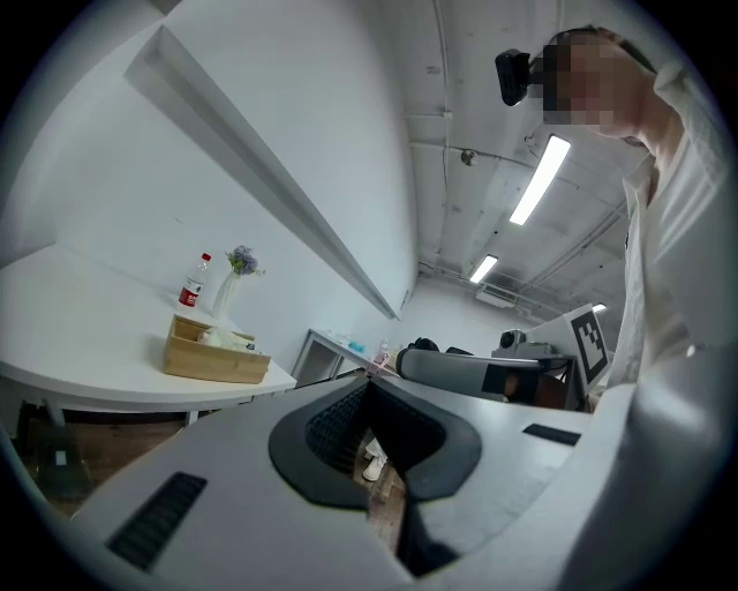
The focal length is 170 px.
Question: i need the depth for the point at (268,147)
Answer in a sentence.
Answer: The depth is 1.8 ft.

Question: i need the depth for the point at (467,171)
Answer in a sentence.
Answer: The depth is 6.3 ft.

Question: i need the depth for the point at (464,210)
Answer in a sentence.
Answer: The depth is 8.5 ft.

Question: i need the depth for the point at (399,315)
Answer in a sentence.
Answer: The depth is 14.8 ft.

